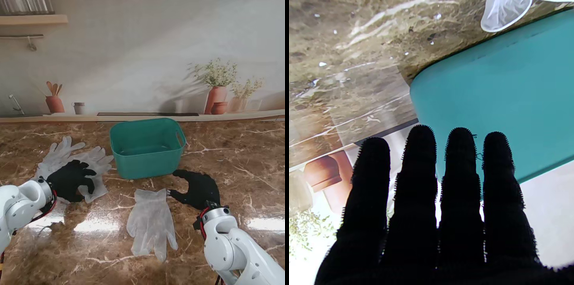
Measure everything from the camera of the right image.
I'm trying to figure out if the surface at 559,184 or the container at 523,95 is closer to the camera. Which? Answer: The container at 523,95.
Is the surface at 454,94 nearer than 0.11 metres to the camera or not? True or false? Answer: False.
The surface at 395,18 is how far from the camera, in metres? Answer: 0.139 metres.
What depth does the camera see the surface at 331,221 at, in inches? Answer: 22.0 inches.
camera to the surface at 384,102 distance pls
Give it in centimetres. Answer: 30.3 centimetres.
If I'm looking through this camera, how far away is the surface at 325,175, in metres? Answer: 0.559 metres.
